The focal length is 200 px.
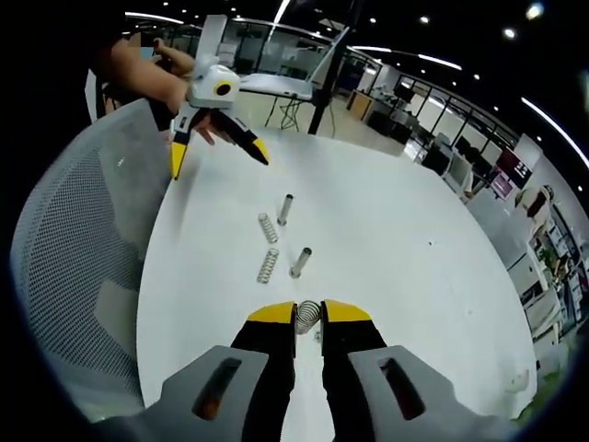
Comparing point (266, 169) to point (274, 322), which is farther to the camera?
point (266, 169)

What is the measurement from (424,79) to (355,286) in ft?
22.349

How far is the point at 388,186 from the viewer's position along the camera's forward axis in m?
0.573

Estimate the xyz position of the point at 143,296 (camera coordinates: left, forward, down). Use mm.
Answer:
(201, 171, 99)

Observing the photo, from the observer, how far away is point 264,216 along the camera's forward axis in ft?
1.055

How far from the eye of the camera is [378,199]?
0.492m

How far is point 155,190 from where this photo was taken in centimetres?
28.5

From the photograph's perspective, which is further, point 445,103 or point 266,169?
point 445,103

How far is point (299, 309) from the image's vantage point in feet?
0.382

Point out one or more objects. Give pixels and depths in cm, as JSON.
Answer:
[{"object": "spring", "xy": [310, 314], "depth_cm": 11.7}]

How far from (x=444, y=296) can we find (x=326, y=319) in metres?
0.393

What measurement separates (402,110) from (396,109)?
22.0 cm

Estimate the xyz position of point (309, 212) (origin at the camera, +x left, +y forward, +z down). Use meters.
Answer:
(-0.015, 0.372, -0.011)

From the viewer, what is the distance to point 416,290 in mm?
307

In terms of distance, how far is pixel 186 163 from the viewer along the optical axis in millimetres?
368

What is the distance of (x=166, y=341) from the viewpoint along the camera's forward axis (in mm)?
147

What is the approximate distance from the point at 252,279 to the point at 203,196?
180mm

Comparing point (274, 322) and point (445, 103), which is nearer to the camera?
point (274, 322)
